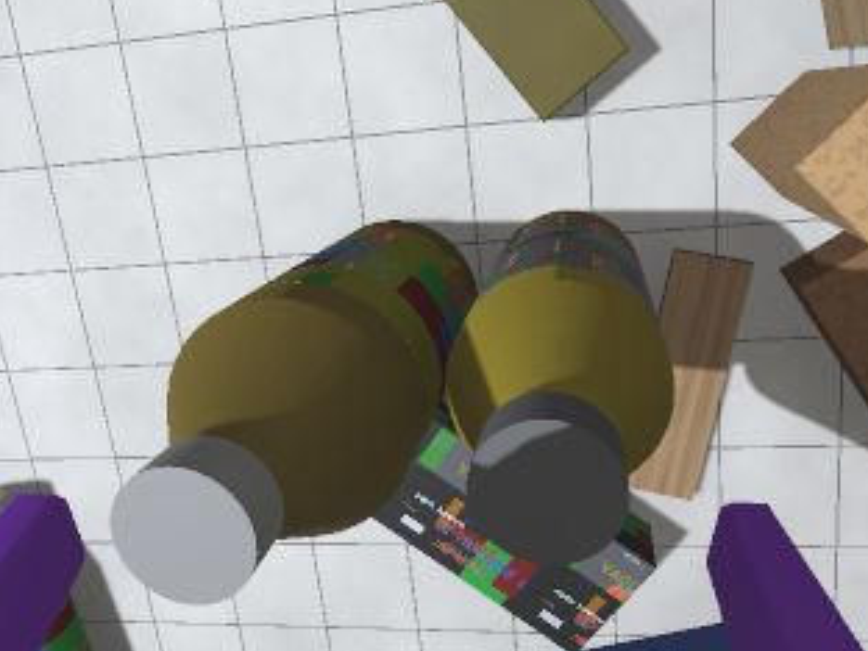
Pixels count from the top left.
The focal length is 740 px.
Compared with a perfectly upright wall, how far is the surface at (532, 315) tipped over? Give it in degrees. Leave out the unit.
26
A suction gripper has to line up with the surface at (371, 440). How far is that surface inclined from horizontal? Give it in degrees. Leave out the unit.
59
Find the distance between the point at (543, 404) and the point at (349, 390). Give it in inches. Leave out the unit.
2.1
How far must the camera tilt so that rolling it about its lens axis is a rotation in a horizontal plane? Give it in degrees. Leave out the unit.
21
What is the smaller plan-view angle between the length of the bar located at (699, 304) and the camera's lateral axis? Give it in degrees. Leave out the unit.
82
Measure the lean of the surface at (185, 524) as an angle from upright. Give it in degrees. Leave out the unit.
90
